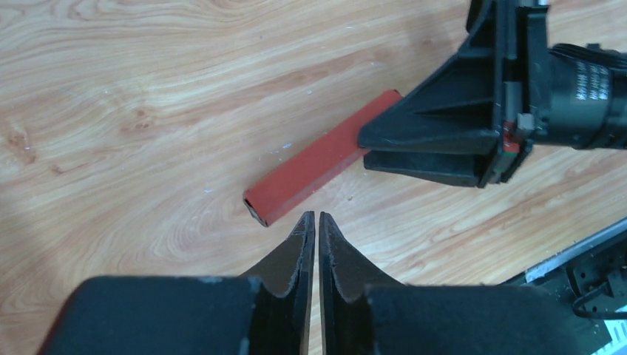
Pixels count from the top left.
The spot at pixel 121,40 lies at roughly 263 mm from the camera.
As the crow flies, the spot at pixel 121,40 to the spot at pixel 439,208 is 324 mm.
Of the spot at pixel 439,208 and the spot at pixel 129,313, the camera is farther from the spot at pixel 439,208.
